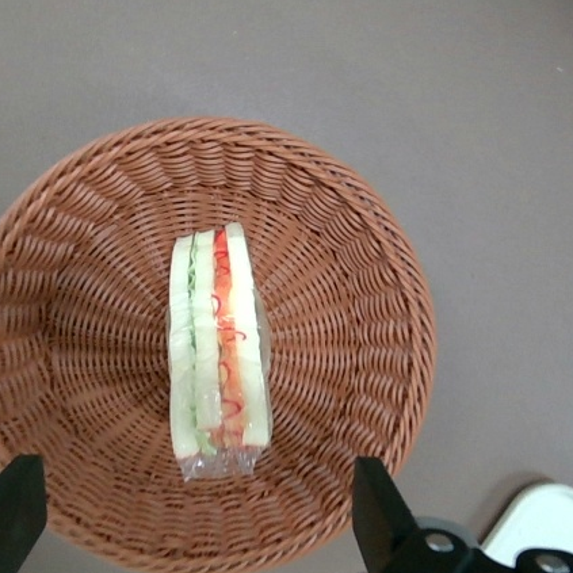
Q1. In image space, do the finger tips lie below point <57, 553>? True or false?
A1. False.

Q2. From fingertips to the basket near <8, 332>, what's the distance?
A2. The fingertips are 220 mm from the basket near <8, 332>.

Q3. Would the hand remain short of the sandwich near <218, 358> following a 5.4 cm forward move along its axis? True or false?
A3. True

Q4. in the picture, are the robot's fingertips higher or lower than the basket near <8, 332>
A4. In the picture, the robot's fingertips appear lower than the basket near <8, 332>.

